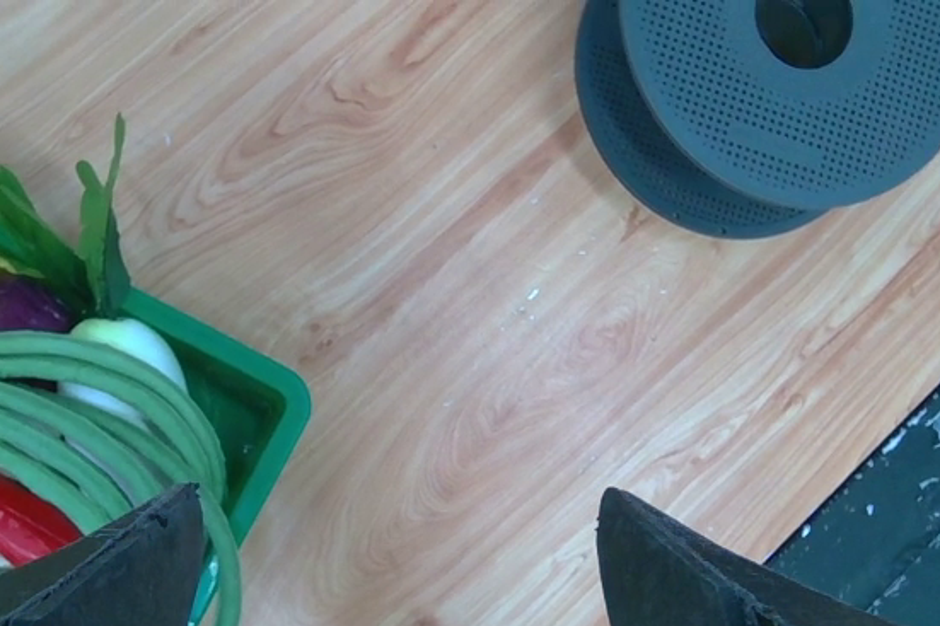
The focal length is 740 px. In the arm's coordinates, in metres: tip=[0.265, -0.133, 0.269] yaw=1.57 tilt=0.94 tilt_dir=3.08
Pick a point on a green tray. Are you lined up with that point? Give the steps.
Green tray: at (273, 417)
Going straight down, the gripper lands at: (359, 470)
Error right in the image ≈ -0.045 m
Error up in the image ≈ 0.028 m
Image right, in the arm's axes = (cos(yaw), sin(yaw)) = (cos(1.57), sin(1.57)) = (0.001, 1.000)
Image up, in the arm's axes = (-sin(yaw), cos(yaw)) = (-1.000, 0.001)
Move = error right * image right + error up * image up = -0.045 * (0.001, 1.000) + 0.028 * (-1.000, 0.001) = (-0.028, -0.045) m
New position = tip + move = (0.265, -0.133) + (-0.028, -0.045) = (0.237, -0.178) m
Distance to move = sqrt((-0.028)^2 + (-0.045)^2) = 0.053 m
Lined up (within 0.02 m)? 0.053 >= 0.02, so no
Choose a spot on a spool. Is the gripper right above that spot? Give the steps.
Spool: at (771, 106)
Going straight down, the gripper lands at: (359, 470)
Error right in the image ≈ 0.204 m
Error up in the image ≈ 0.186 m
Image right, in the arm's axes = (cos(yaw), sin(yaw)) = (cos(1.57), sin(1.57)) = (0.001, 1.000)
Image up, in the arm's axes = (-sin(yaw), cos(yaw)) = (-1.000, 0.001)
Move = error right * image right + error up * image up = 0.204 * (0.001, 1.000) + 0.186 * (-1.000, 0.001) = (-0.186, 0.204) m
New position = tip + move = (0.265, -0.133) + (-0.186, 0.204) = (0.079, 0.071) m
Distance to move = sqrt((-0.186)^2 + 0.204^2) = 0.276 m
Lined up (within 0.02 m)? 0.276 >= 0.02, so no
